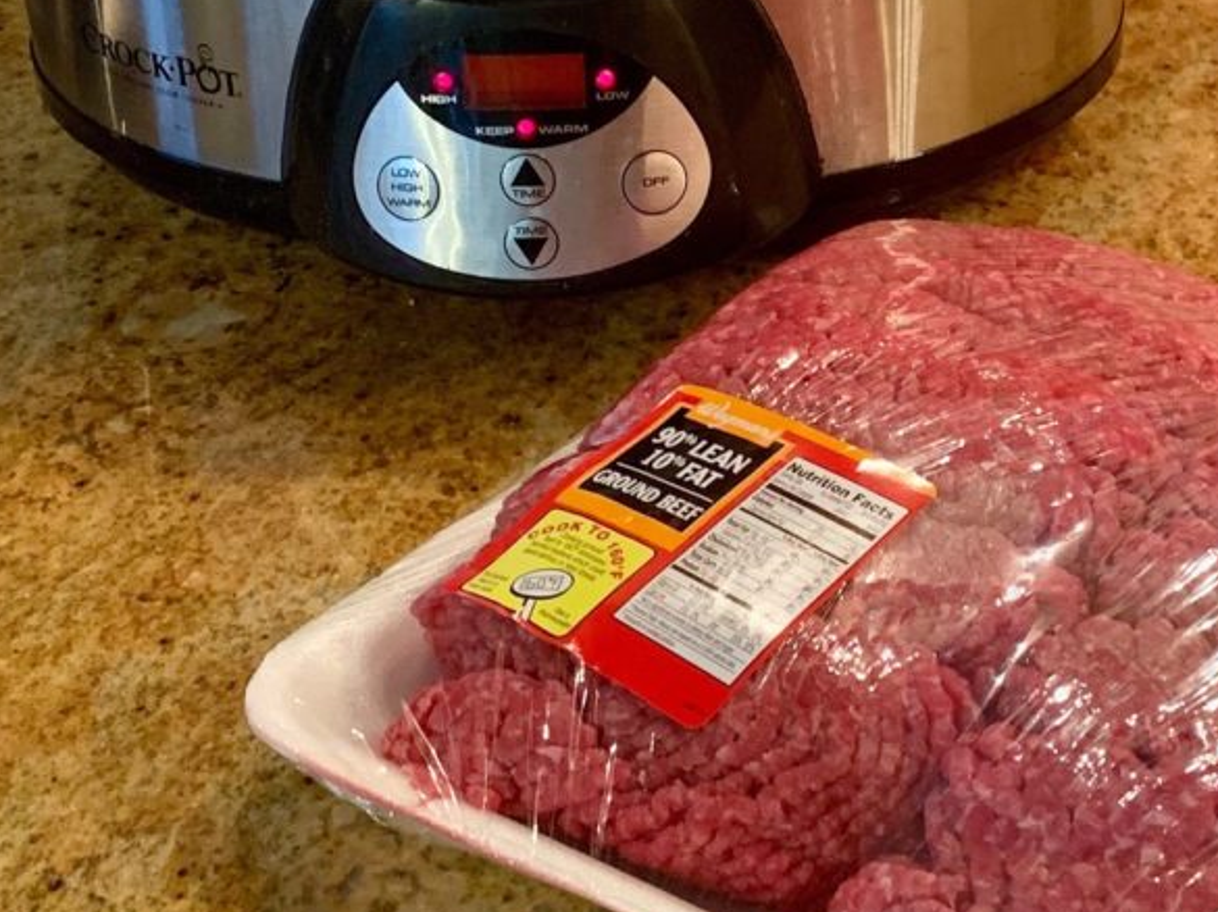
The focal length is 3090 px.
End to end, the crock-pot logo text spans about 5 cm.
From the viewpoint of this photo, the stainless steel slow cooker body is 89 cm away.
Going straight from the black control panel @ (x=544, y=115) to the stainless steel slow cooker body @ (x=652, y=34) covers 4 cm.
